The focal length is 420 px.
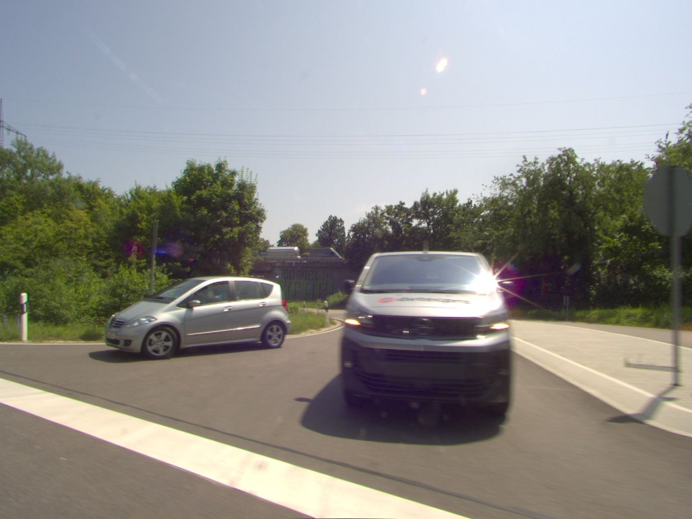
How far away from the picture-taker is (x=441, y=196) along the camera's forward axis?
54060mm

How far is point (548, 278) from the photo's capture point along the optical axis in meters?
33.7

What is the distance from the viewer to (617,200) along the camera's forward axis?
26.9 metres

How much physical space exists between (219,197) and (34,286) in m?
10.1

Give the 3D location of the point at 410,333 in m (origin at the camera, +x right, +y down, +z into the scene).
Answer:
(0.66, 0.73, 4.36)

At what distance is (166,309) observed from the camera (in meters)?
8.02

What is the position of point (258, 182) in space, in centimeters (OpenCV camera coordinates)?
(-497, -419, 2420)

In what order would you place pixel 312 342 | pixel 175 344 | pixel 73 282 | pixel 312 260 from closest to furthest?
1. pixel 175 344
2. pixel 312 342
3. pixel 73 282
4. pixel 312 260

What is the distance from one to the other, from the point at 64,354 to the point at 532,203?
29500mm

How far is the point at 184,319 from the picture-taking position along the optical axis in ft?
26.6

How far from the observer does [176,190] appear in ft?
88.3

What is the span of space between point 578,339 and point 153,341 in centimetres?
1025

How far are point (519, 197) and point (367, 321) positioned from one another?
118 feet

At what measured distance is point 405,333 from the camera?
165 inches

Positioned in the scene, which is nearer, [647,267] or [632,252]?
[647,267]

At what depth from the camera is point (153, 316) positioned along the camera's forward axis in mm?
7853

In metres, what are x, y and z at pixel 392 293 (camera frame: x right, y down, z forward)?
(0.53, 0.38, 4.95)

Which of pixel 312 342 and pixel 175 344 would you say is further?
pixel 312 342

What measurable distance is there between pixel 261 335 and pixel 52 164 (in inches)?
1248

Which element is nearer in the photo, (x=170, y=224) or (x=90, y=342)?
(x=90, y=342)

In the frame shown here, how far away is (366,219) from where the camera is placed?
54940 millimetres

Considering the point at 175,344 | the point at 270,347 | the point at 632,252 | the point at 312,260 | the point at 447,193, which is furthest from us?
the point at 312,260

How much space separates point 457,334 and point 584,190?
1088 inches
